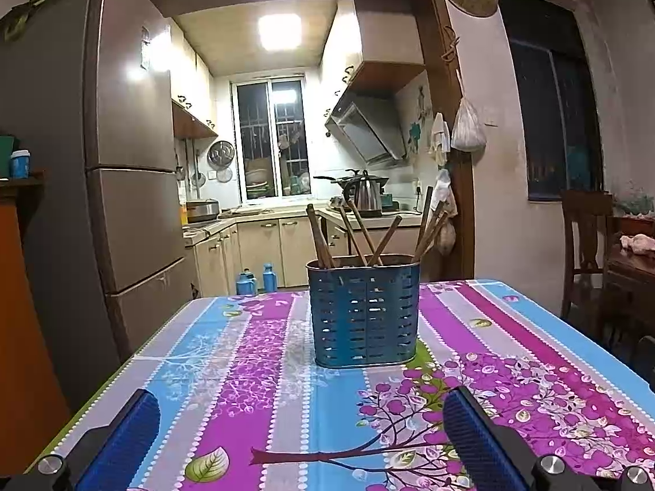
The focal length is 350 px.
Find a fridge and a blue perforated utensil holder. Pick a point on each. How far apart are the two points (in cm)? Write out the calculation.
Fridge: at (69, 81), depth ~ 72.6 cm
Blue perforated utensil holder: at (365, 308), depth ~ 45.4 cm
Offset across the image ~ 97.0 cm
Depth offset = 72.6 - 45.4 = 27.2 cm
Total distance = sqrt(offset across the image**2 + depth offset**2) = sqrt(97.0**2 + 27.2**2) = 100.7 cm
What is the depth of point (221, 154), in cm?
343.2
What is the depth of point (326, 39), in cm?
253.9
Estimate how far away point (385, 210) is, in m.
2.34
